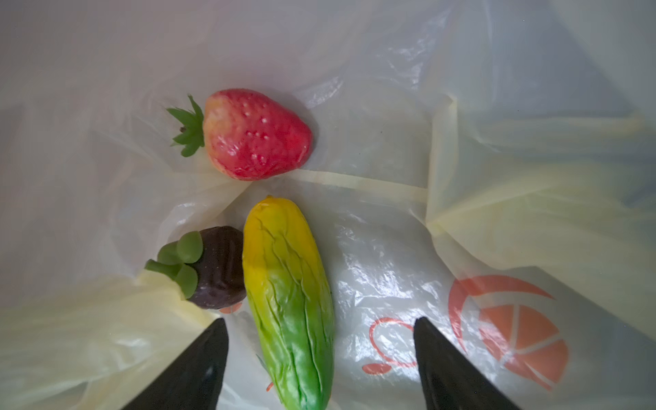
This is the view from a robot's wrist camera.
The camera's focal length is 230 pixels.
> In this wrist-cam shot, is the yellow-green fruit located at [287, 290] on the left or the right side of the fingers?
Left
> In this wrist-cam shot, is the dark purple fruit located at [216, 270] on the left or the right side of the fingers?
Left
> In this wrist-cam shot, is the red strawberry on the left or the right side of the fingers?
Left
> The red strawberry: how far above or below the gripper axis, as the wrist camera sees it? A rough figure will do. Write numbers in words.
Six centimetres up
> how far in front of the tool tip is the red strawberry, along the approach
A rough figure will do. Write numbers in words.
Eight centimetres
